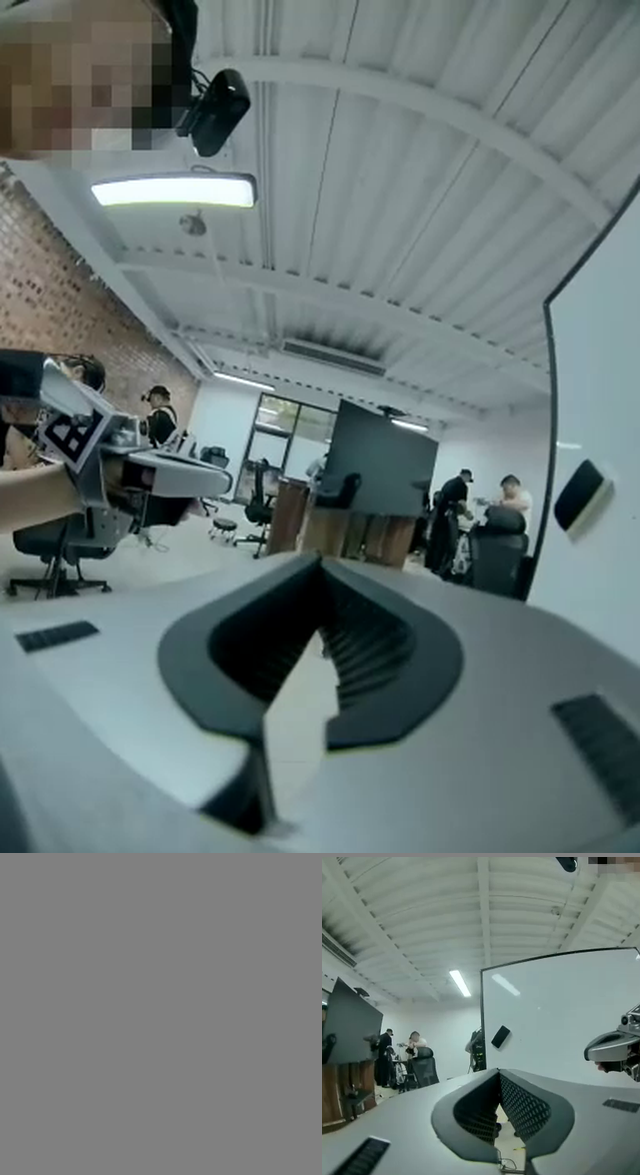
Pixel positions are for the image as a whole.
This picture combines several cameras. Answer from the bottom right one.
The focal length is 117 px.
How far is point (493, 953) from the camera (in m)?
2.281
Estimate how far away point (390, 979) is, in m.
2.556
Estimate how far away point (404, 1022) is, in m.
3.525
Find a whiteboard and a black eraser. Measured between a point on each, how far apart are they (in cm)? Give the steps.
Whiteboard: at (580, 1006), depth ≈ 54.6 cm
Black eraser: at (500, 1037), depth ≈ 58.3 cm
Offset across the image ≈ 44.7 cm
Depth offset = 58.3 - 54.6 = 3.7 cm
Straight-line distance = √(offset across the image² + depth offset²) = √(44.7² + 3.7²) = 44.9 cm
